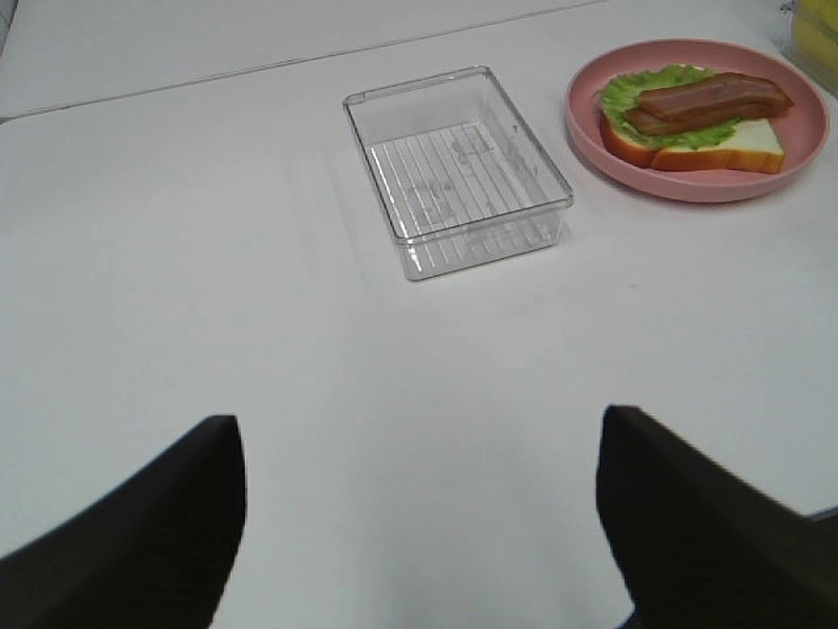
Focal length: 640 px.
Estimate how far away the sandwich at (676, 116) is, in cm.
51.0
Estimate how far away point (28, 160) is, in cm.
60.4
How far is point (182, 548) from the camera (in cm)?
9.2
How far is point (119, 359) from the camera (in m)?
0.447
